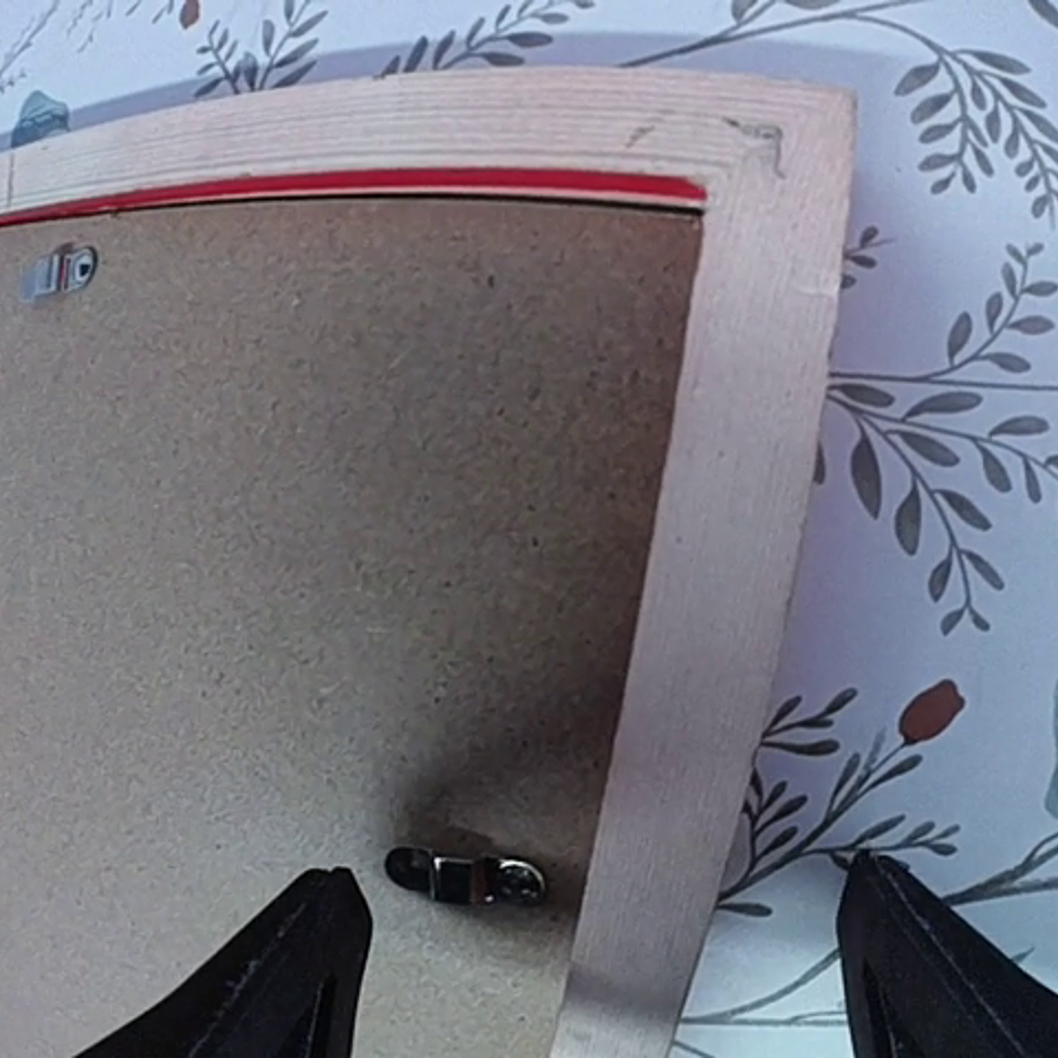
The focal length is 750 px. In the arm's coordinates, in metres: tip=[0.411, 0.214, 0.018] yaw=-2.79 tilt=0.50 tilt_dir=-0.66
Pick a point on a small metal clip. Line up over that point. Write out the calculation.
Small metal clip: pixel (455, 880)
Where the gripper would land: (598, 910)
Gap right in the image ≈ -0.022 m
Gap up in the image ≈ 0.002 m
Image right, in the arm's axes = (cos(yaw), sin(yaw)) = (cos(-2.79), sin(-2.79)) = (-0.939, -0.344)
Image up, in the arm's axes = (-sin(yaw), cos(yaw)) = (0.344, -0.939)
Move = gap right · image right + gap up · image up = -0.022 · (-0.939, -0.344) + 0.002 · (0.344, -0.939) = (0.021, 0.006) m
Goal = tip + move = (0.411, 0.214) + (0.021, 0.006) = (0.432, 0.220) m
Length of the move = √(0.021² + 0.006²) = 0.022 m
Already lined up (within 0.02 m)? 0.022 ≥ 0.02, so no
